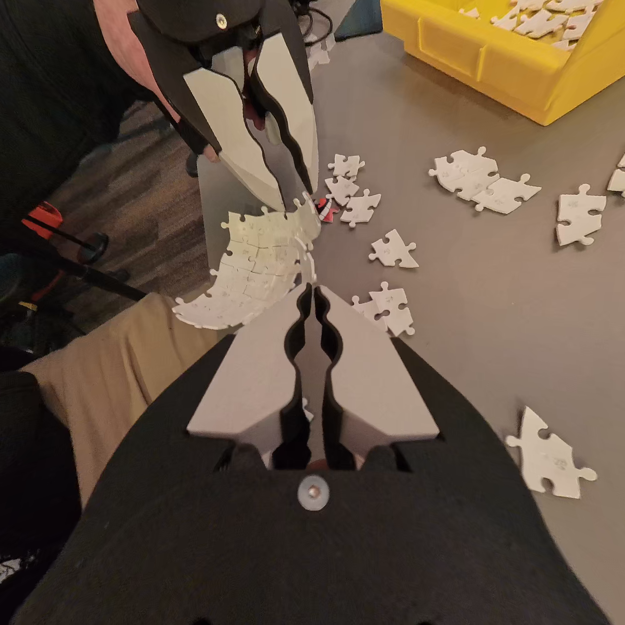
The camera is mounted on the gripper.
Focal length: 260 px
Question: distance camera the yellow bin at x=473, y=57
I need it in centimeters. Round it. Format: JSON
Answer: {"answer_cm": 20}

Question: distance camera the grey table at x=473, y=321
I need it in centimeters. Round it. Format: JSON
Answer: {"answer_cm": 18}

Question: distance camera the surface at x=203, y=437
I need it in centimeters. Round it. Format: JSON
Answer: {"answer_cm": 6}

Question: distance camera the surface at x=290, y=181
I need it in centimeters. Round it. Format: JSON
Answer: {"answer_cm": 28}

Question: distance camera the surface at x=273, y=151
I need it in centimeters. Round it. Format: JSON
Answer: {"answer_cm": 31}

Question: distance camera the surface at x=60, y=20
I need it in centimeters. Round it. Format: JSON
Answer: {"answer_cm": 18}

